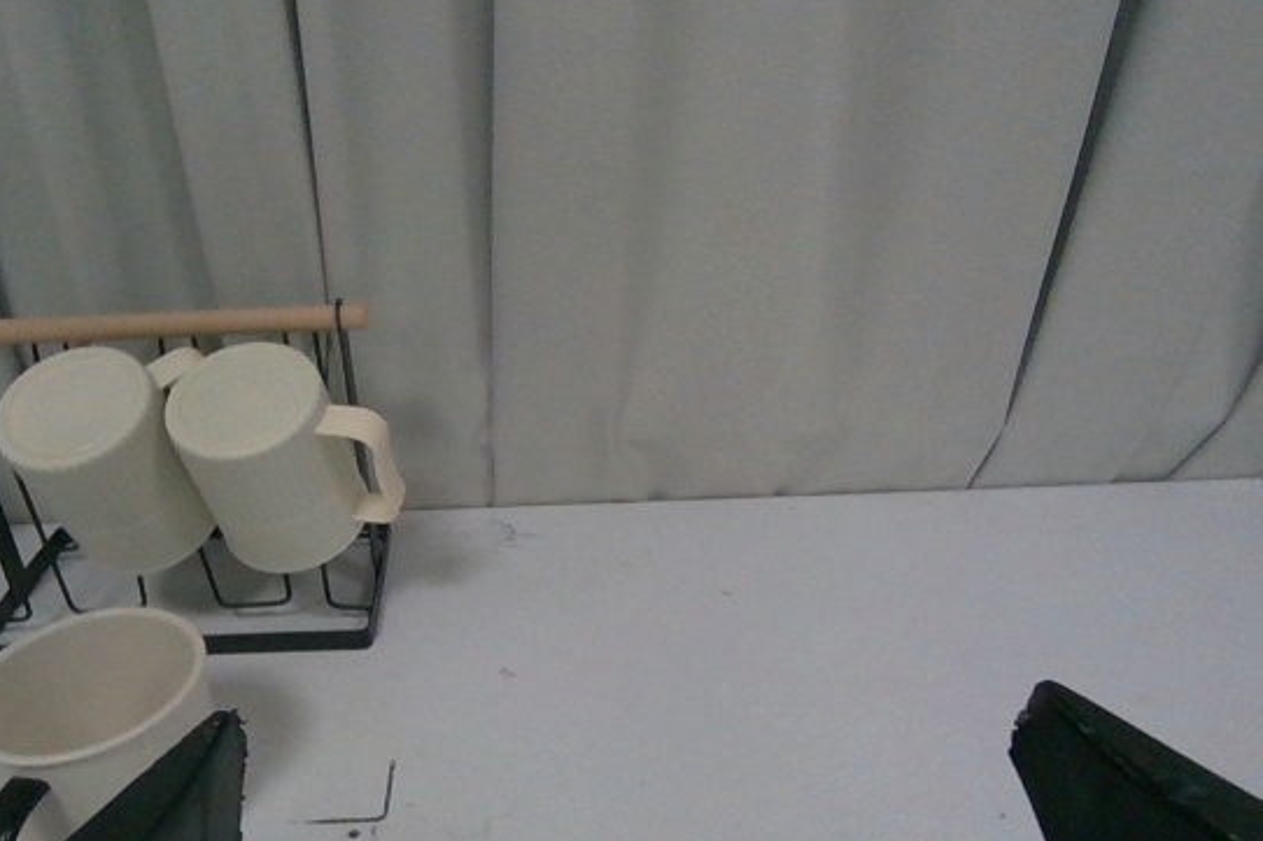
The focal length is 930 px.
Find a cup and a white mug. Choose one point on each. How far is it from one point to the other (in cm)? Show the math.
Cup: at (262, 436), depth ≈ 42.4 cm
White mug: at (85, 700), depth ≈ 41.3 cm
Gap across the image ≈ 14.1 cm
Depth gap = 42.4 − 41.3 = 1.1 cm
Distance = √(gap across the image² + depth gap²) = √(14.1² + 1.1²) = 14.1 cm
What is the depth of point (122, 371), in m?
0.437
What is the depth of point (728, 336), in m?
0.564
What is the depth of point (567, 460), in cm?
62.6
